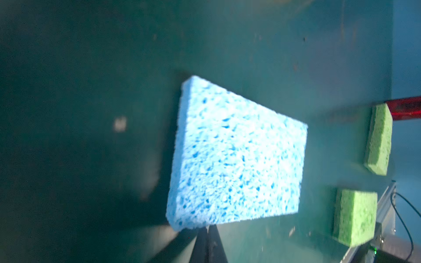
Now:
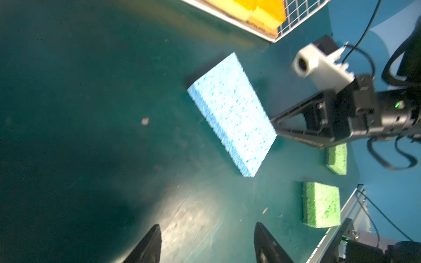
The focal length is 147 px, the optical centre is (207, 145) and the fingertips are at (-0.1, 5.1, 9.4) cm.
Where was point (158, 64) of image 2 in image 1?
[144, 18]
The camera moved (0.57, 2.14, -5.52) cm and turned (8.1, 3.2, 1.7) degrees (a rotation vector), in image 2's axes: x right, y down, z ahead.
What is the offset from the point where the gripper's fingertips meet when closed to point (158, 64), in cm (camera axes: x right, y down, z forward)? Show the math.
In image 1: (144, 18)
Lens distortion: small
With the camera's turn undone = (144, 18) rotated by (-8.1, -3.2, -1.7) degrees = (138, 50)
Shift in x = 138 − 158 = -20 px
Pixels from centre = 138 − 207 = -69 px
Depth = (focal length × move right − pixels from centre × move ahead) / shift = (147 × 0.57 − (-69) × (-5.52)) / (-20) = (83.79 − 380.88) / (-20) = -297.09 / (-20) = 14.9 cm
Right of the camera ≈ -4.9 cm
Down from the camera ≈ -7.7 cm
Offset = (right, down, depth) − fingertips = (-4.9, -7.7, 14.9) − (-0.1, 5.1, 9.4) = (-4.8, -12.8, 5.5) cm
Between the fingers? no
